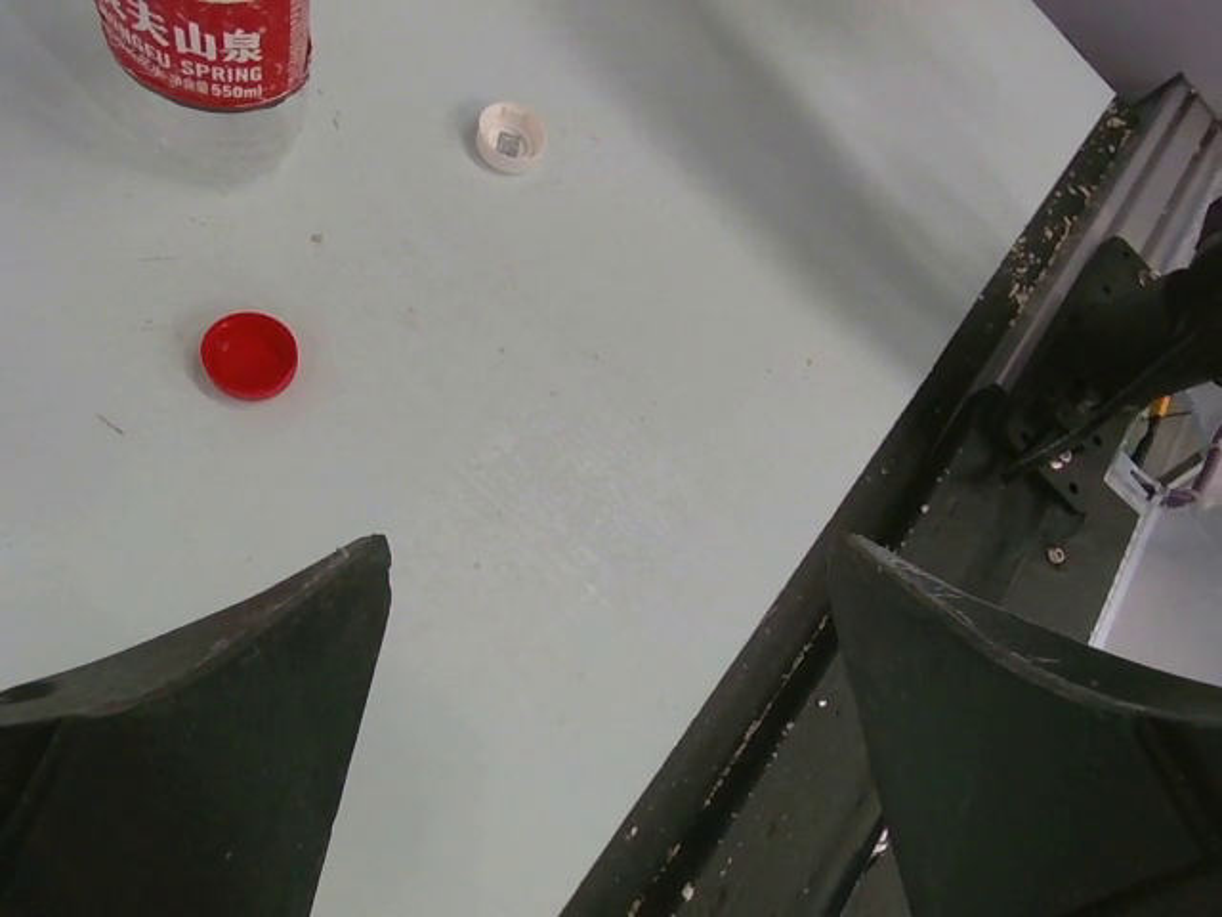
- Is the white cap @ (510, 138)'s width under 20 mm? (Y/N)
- N
